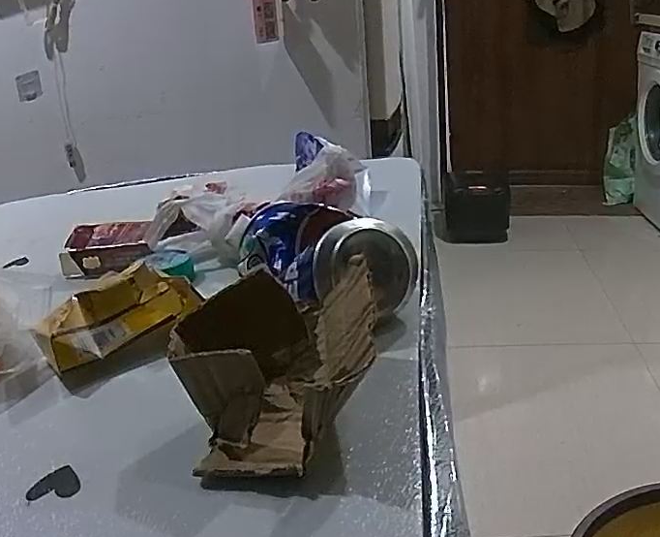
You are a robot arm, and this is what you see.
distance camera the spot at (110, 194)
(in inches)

32.8in.

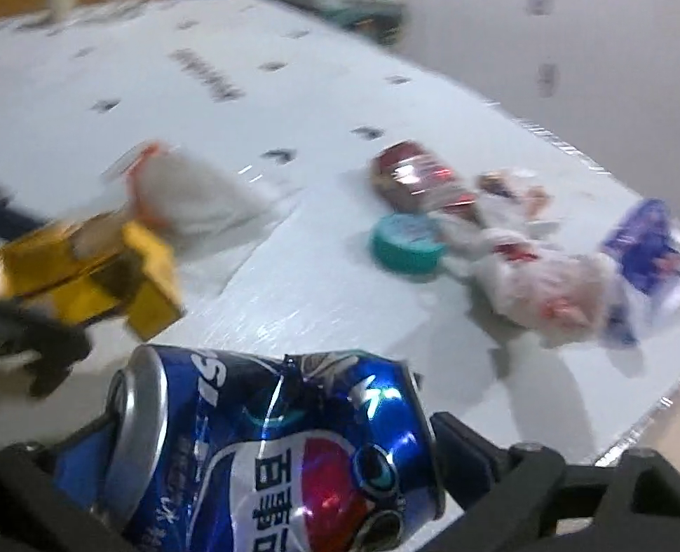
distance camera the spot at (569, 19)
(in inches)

40.4in.

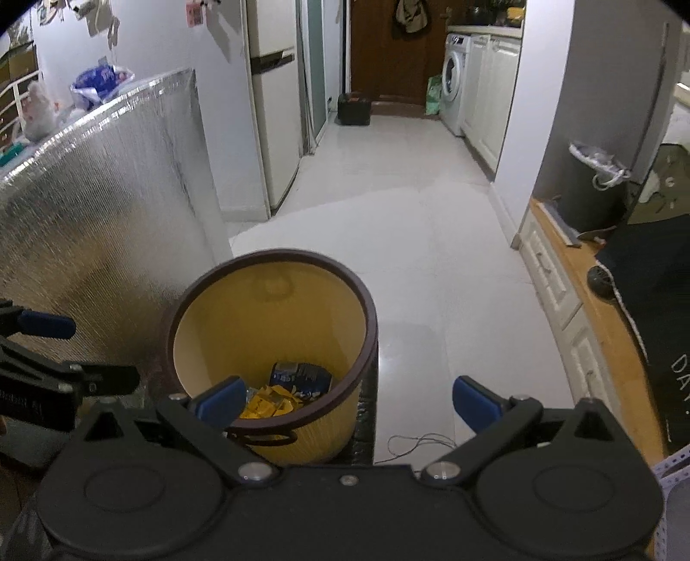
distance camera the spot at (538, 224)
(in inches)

40.6in.

